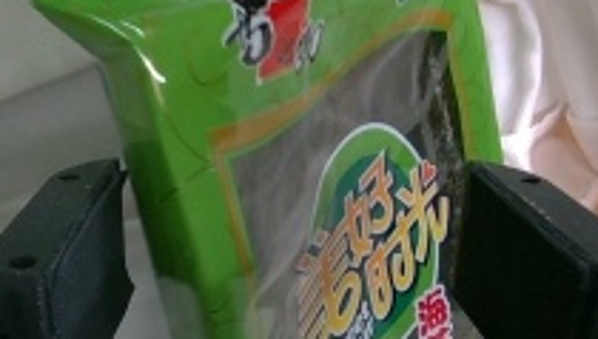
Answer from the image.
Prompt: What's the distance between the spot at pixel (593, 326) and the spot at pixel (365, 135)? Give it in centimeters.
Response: I'd say 5.6 cm.

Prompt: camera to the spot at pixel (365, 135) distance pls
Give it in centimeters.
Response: The camera is 12.0 cm from the spot at pixel (365, 135).

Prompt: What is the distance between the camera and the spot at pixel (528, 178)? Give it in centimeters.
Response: The spot at pixel (528, 178) sits about 10.0 cm away.

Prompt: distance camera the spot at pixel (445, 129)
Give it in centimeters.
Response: That's 14.4 cm.

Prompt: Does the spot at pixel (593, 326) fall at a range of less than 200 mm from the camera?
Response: Yes

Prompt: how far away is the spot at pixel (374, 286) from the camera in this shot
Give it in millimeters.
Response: I'd estimate 127 mm.

